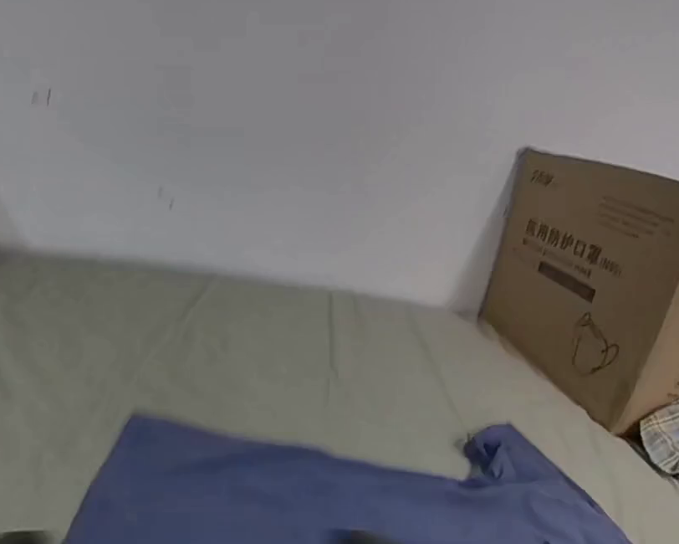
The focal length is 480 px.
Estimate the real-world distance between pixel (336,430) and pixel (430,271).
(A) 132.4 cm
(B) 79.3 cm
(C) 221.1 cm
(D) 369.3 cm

(B) 79.3 cm

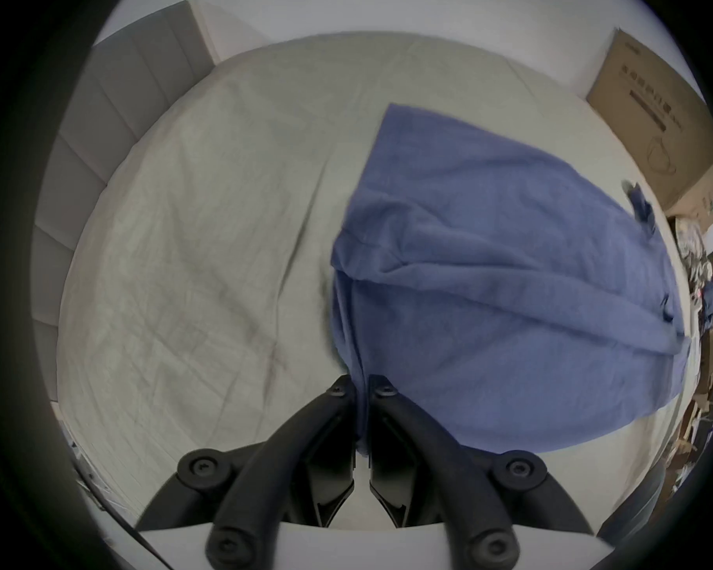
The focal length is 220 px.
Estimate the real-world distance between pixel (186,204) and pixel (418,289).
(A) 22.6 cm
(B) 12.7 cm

(A) 22.6 cm

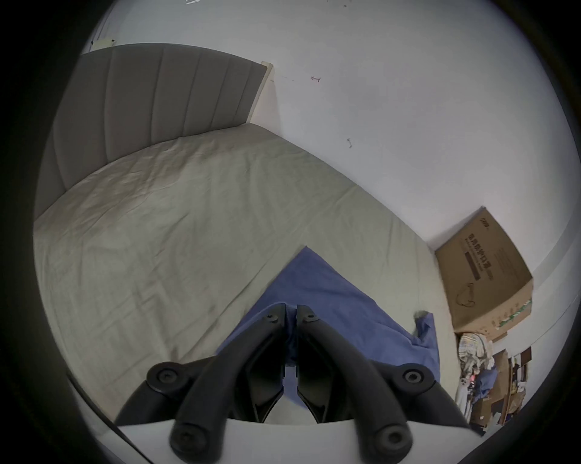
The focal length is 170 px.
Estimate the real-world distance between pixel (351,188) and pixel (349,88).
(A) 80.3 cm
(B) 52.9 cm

(B) 52.9 cm

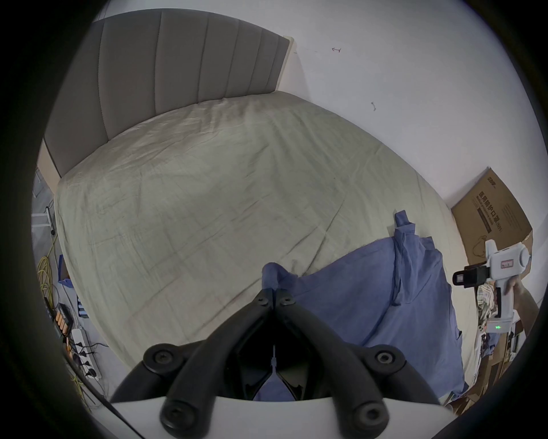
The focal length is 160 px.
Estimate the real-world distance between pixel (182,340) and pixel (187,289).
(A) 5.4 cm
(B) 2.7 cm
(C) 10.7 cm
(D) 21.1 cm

(A) 5.4 cm

